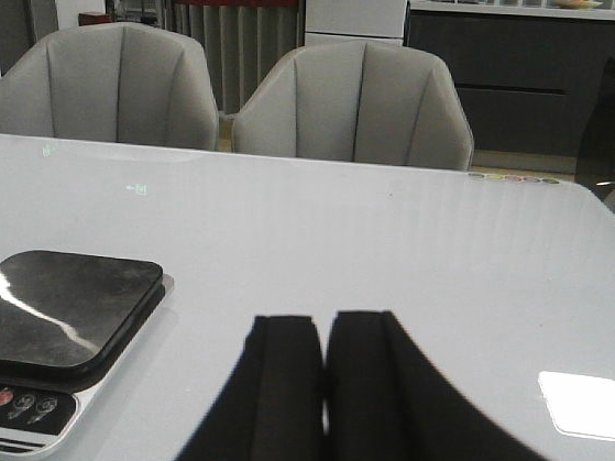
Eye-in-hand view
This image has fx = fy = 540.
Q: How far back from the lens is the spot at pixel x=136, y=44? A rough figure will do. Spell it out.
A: forty-six inches
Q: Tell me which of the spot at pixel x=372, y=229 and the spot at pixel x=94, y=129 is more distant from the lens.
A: the spot at pixel x=94, y=129
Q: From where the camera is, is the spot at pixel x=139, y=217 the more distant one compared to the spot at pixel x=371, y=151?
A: nope
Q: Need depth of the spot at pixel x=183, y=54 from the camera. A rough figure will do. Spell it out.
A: forty-five inches
